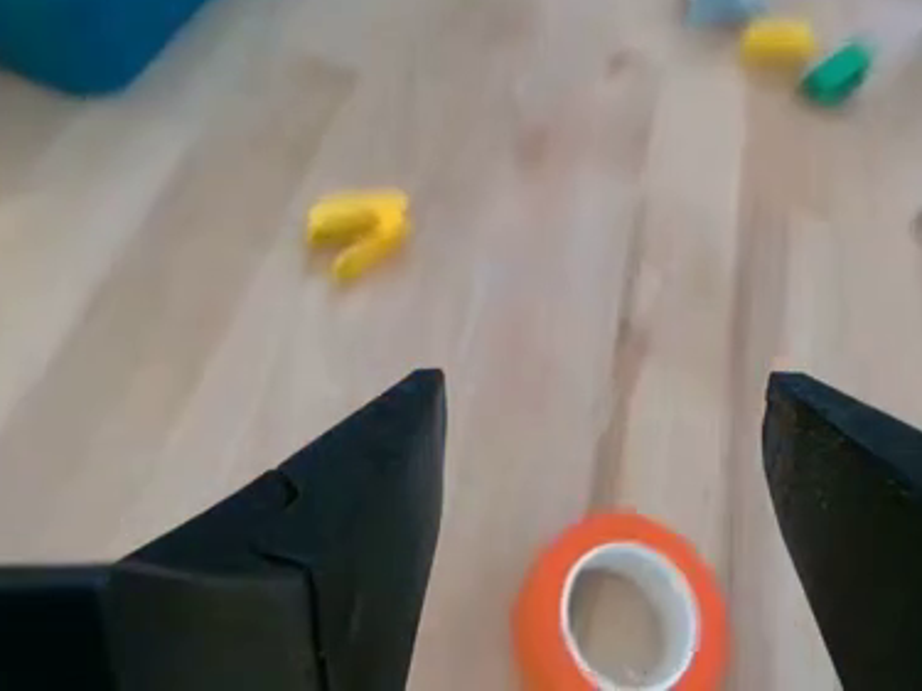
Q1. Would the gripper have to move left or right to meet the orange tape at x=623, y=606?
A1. right

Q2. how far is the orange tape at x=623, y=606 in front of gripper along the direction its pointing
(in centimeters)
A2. 10.8

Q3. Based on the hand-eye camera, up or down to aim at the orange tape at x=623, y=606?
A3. down

